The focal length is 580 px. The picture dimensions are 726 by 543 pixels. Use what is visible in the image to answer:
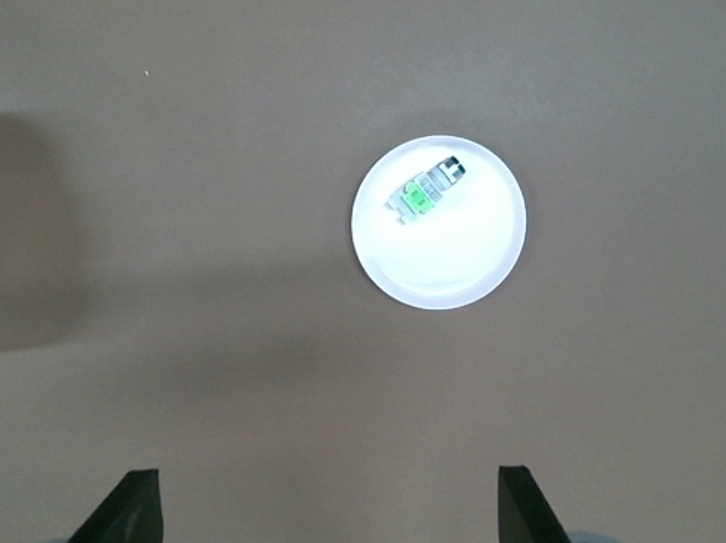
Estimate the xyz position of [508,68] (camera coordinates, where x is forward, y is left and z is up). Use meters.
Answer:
(0.593, -0.152, 0.211)

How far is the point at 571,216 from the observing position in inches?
24.32

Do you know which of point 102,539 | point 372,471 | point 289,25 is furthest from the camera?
point 372,471

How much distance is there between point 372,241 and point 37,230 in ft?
1.21

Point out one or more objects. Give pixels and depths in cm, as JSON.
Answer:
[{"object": "plate", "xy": [446, 261], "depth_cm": 62.7}]

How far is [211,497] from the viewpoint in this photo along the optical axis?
0.68 metres

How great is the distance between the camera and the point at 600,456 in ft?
2.18

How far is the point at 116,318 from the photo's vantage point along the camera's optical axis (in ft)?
2.12

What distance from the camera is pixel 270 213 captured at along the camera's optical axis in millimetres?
623

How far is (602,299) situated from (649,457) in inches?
7.97

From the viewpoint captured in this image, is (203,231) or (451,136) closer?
(451,136)

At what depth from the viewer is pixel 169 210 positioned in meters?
0.62

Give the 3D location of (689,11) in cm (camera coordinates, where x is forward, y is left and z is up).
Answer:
(58.0, -33.6, 26.8)

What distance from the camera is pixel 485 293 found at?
2.019ft

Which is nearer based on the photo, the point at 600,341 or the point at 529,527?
the point at 529,527

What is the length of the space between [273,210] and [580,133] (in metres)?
0.34

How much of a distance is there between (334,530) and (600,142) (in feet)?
1.77

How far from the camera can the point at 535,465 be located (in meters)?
0.67
